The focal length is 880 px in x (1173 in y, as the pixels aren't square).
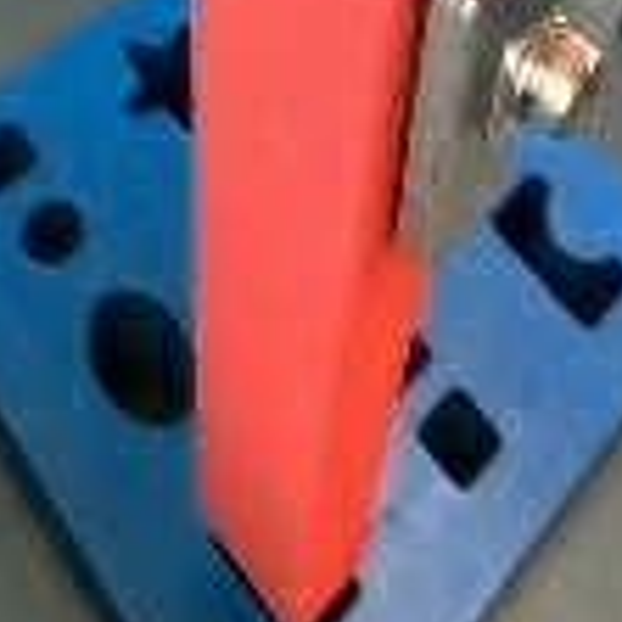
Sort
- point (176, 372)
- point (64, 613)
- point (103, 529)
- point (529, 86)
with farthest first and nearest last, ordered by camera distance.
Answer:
point (176, 372) > point (64, 613) > point (103, 529) > point (529, 86)

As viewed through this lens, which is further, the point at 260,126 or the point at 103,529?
the point at 103,529

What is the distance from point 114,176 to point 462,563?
161 millimetres

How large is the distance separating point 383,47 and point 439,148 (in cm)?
1.4

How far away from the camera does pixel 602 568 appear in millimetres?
339

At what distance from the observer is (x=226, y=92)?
5.63 inches

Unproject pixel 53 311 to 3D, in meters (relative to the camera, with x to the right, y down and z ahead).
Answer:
(-0.088, 0.000, 0.297)

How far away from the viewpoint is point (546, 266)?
1.145 feet

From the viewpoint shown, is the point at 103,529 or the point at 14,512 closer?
the point at 103,529

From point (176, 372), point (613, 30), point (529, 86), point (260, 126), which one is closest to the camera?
point (529, 86)

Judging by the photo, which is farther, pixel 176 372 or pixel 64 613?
pixel 176 372

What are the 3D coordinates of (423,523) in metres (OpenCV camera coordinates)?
(0.036, 0.051, 0.283)

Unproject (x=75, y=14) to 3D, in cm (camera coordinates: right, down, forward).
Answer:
(-11.6, -11.0, 42.5)

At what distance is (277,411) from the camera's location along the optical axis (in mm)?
177

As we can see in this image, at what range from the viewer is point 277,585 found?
0.22 m

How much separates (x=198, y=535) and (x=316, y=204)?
15.3 cm

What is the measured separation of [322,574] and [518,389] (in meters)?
0.12

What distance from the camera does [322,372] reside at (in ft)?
0.52

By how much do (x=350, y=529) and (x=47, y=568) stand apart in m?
0.15

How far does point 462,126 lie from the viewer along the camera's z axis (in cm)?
11.6

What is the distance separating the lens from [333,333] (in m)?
0.15

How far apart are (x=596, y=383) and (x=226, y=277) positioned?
18.7 centimetres

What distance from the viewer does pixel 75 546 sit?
274mm
